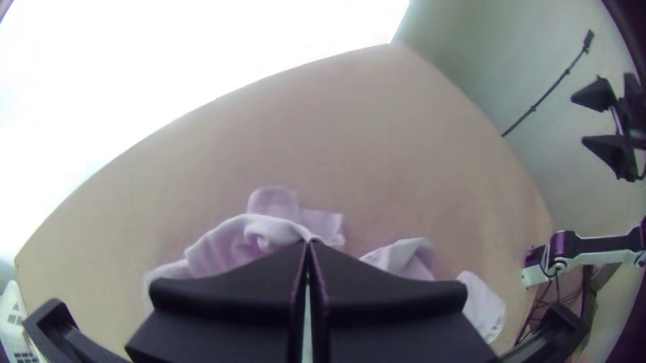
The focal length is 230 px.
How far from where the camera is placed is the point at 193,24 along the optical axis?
1.269 feet

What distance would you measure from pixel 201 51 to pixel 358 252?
1.834 ft

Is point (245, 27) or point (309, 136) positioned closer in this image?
point (309, 136)

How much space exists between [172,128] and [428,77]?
60.3 centimetres

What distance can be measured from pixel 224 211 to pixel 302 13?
0.59 metres

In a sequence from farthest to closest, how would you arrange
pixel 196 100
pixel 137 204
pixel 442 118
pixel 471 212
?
1. pixel 196 100
2. pixel 442 118
3. pixel 471 212
4. pixel 137 204

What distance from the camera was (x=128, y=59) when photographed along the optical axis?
0.34m

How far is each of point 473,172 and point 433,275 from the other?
0.24 meters

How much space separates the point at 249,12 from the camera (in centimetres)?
44.7

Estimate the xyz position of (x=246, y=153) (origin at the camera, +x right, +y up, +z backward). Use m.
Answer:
(-0.087, 0.047, -0.329)

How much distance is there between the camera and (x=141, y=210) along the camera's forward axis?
268 mm

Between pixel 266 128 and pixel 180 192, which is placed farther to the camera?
pixel 266 128

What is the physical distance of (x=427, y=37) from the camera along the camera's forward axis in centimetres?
77.9

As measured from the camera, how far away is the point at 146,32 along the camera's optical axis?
323 mm

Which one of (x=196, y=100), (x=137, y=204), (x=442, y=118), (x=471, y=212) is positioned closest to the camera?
(x=137, y=204)

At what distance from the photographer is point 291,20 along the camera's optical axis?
1.743 ft

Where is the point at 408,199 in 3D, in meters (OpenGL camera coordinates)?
(0.157, -0.021, -0.335)

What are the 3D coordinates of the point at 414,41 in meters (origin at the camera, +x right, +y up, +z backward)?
(0.497, 0.670, -0.836)

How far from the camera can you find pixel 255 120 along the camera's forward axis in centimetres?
35.7

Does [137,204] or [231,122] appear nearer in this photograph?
[137,204]

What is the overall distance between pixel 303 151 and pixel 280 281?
29.9 cm

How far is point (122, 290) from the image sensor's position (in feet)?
0.71

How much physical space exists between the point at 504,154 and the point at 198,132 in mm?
698
